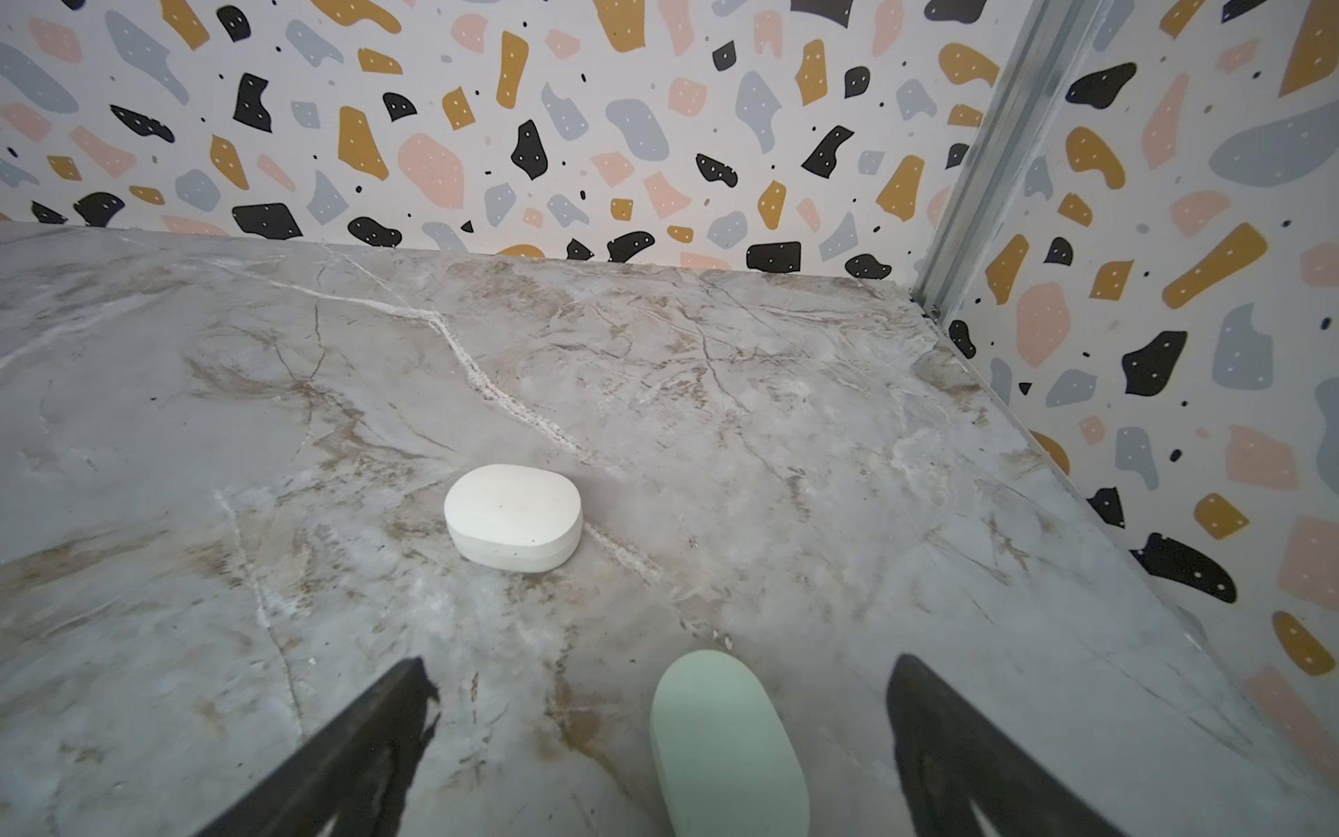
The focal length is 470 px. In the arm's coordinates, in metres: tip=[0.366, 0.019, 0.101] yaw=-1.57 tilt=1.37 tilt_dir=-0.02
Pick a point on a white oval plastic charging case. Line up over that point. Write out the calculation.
White oval plastic charging case: pixel (513, 507)
Where the gripper would land: (633, 818)
Error right in the picture: about -0.056 m
Error up in the picture: about 0.095 m
Picture right, in the arm's axes = (cos(yaw), sin(yaw)) = (cos(-1.57), sin(-1.57)) = (0.001, -1.000)
Picture up, in the arm's axes = (-sin(yaw), cos(yaw)) = (1.000, 0.001)
Move = error right * picture right + error up * picture up = -0.056 * (0.001, -1.000) + 0.095 * (1.000, 0.001) = (0.095, 0.056) m
Target = tip + move = (0.366, 0.019) + (0.095, 0.056) = (0.461, 0.075) m
Distance to move = sqrt(0.095^2 + 0.056^2) = 0.110 m
Lined up already (within 0.02 m)? 0.110 >= 0.02, so no
